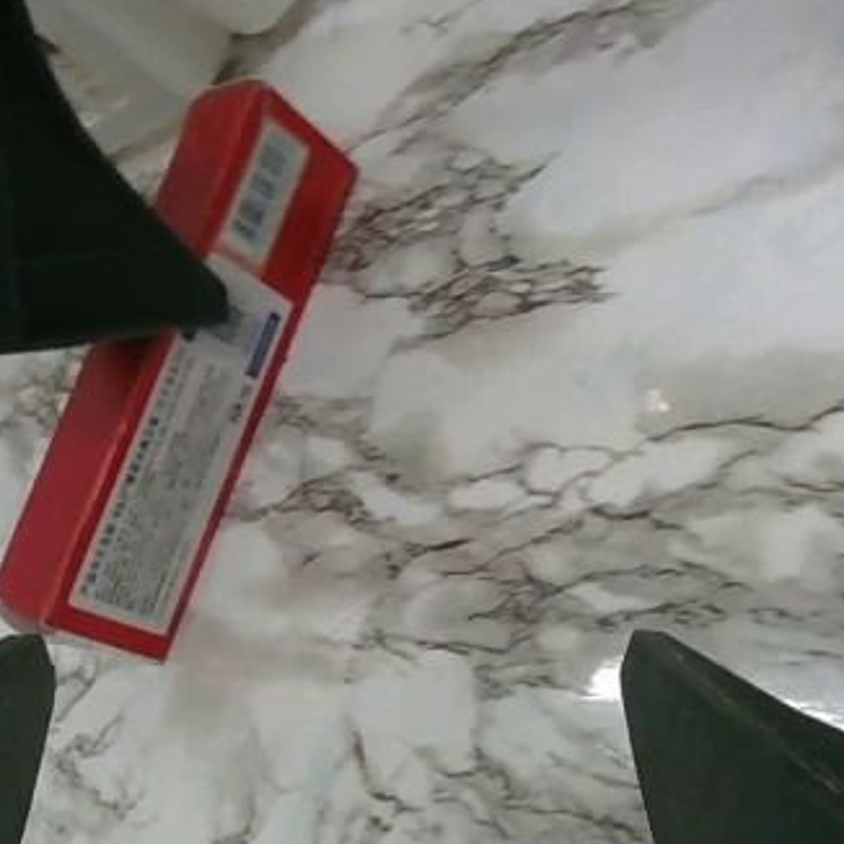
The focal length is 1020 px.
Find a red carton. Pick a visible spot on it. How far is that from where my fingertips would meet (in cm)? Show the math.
Where the fingertips would meet: at (330, 660), depth ≈ 14.9 cm
Red carton: at (161, 418), depth ≈ 31.9 cm
Forward = object depth − fingertip depth = 31.9 − 14.9 = 17.0 cm
Right of the fingertips ≈ -6.0 cm
Down from the fingertips ≈ -5.3 cm
Distance = √(forward² + right² + down²) = √(17.0² + (-6.0)² + (-5.3)²) = 18.8 cm
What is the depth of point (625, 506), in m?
0.24
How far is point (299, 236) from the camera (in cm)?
34.5
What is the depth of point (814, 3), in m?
0.25
